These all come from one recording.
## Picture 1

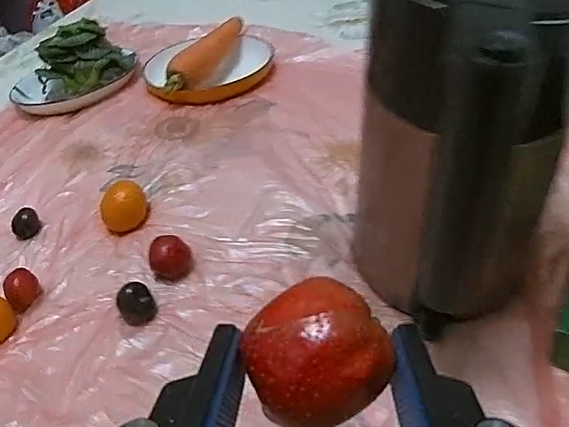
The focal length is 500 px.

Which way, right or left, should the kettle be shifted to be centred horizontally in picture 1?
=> left
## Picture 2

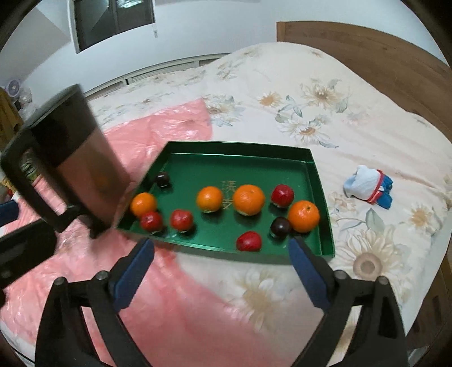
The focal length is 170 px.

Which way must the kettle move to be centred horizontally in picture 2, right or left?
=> right
